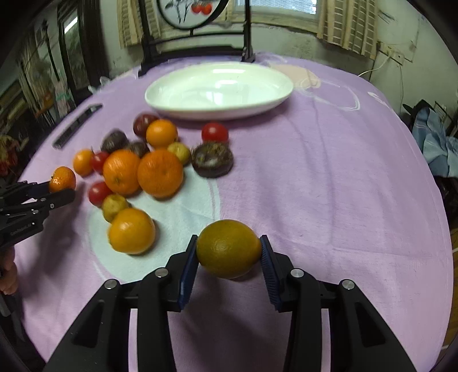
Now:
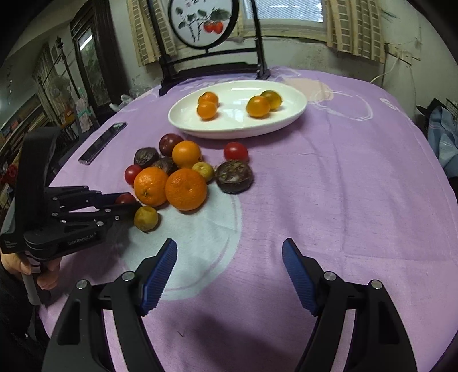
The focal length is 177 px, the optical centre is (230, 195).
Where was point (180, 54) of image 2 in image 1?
[164, 36]
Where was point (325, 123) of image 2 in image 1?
[311, 110]
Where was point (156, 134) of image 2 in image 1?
[131, 115]
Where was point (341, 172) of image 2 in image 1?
[328, 160]
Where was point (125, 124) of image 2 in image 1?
[101, 105]
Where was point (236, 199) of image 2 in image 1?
[214, 185]
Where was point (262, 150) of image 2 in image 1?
[244, 133]
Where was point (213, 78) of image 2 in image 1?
[195, 59]
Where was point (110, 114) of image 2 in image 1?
[87, 97]
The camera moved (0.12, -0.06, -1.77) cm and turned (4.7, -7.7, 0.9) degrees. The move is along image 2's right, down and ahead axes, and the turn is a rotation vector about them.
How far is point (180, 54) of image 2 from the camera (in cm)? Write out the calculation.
Match in image 1: (164, 36)
Lens distortion: too large to triangulate
Depth ≈ 94.9 cm
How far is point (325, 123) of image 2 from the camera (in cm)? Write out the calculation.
Match in image 1: (311, 110)
Lens distortion: too large to triangulate
Depth ≈ 25.4 cm
